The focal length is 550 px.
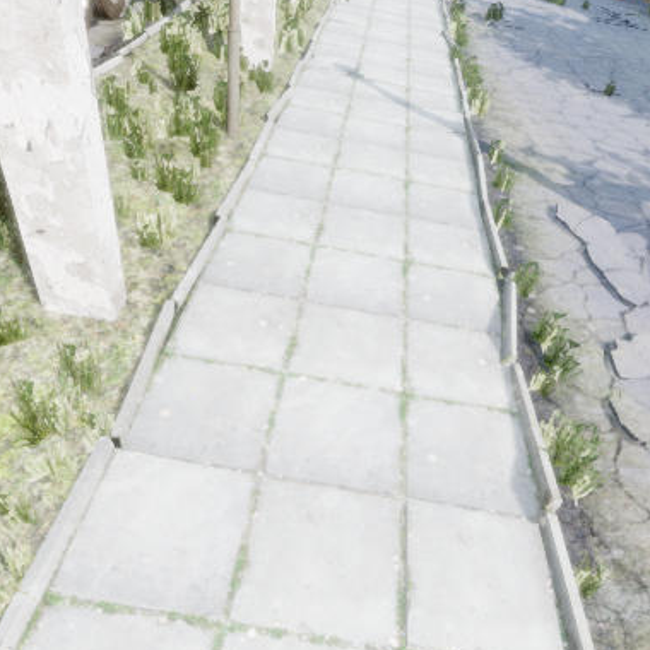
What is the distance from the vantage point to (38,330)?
14.8 feet

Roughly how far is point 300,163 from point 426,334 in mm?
3541

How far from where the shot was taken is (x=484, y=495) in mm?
3805

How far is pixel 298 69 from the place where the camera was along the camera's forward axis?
1010 cm

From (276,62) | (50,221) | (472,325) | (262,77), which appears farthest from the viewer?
(276,62)

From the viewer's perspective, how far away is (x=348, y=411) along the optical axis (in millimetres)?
4250

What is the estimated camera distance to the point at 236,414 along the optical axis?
4086 mm

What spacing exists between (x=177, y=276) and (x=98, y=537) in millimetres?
2715

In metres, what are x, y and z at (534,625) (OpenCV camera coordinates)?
(1.25, 1.79, 3.12)

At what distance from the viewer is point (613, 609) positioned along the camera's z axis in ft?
10.7

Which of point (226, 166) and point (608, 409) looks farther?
point (226, 166)

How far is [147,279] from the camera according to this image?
5.19 metres

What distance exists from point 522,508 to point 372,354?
1755mm

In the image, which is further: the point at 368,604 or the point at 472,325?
the point at 472,325

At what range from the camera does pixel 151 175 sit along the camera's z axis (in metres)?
6.28

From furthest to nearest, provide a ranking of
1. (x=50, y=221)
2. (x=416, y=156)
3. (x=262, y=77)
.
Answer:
1. (x=262, y=77)
2. (x=416, y=156)
3. (x=50, y=221)

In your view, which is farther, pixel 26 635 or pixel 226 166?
pixel 226 166

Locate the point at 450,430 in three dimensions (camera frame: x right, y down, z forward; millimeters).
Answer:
(992, 836, 4229)

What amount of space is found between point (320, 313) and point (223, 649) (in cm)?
297

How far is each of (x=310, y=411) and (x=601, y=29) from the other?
1913 cm

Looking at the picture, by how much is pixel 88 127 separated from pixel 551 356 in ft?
13.3

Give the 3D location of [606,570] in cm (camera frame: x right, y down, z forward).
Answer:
(173, 151, 322)

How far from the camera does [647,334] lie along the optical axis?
17.7 ft
